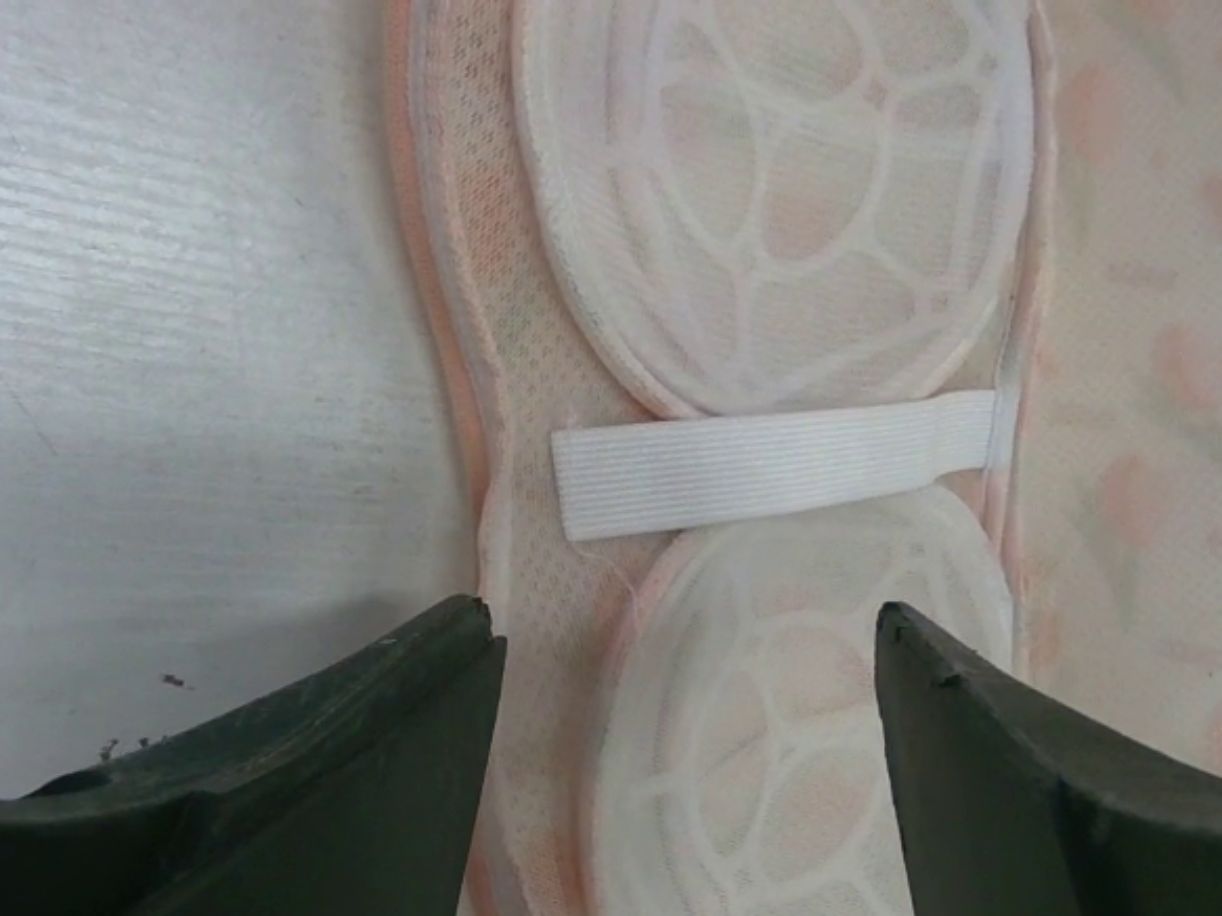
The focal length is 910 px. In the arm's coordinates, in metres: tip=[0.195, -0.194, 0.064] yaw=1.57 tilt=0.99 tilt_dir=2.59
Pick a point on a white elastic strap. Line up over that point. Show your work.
White elastic strap: at (688, 472)
Where the gripper would land: (547, 580)
Error right in the picture ≈ 0.029 m
Error up in the picture ≈ 0.022 m
Picture right, in the arm's axes = (cos(yaw), sin(yaw)) = (cos(1.57), sin(1.57)) = (0.001, 1.000)
Picture up, in the arm's axes = (-sin(yaw), cos(yaw)) = (-1.000, 0.001)
Move = error right × picture right + error up × picture up = 0.029 × (0.001, 1.000) + 0.022 × (-1.000, 0.001) = (-0.022, 0.029) m
New position = tip + move = (0.195, -0.194) + (-0.022, 0.029) = (0.173, -0.165) m
Length of the move = √((-0.022)² + 0.029²) = 0.036 m
Already lined up (within 0.02 m)? 0.036 ≥ 0.02, so no
